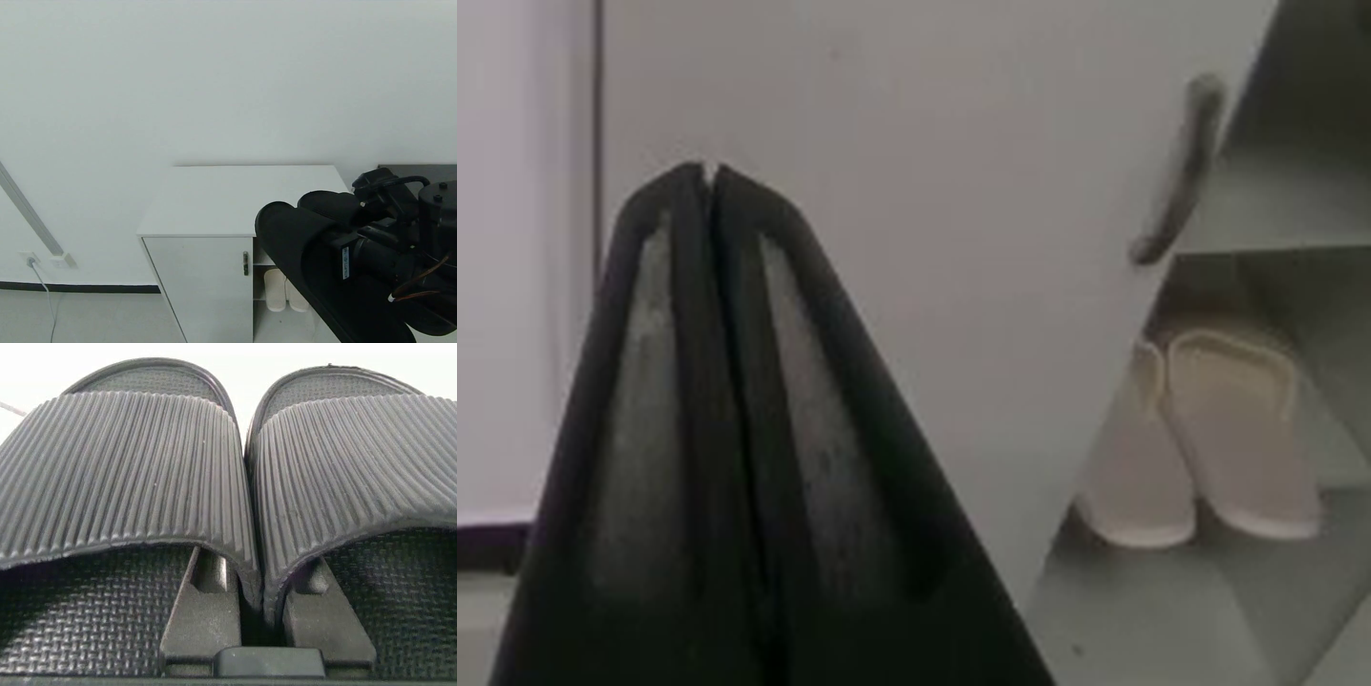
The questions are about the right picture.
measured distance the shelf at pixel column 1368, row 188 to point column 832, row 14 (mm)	397
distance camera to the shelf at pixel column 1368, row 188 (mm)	717
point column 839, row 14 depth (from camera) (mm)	411
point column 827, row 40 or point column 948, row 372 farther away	point column 948, row 372
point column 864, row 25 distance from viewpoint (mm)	418
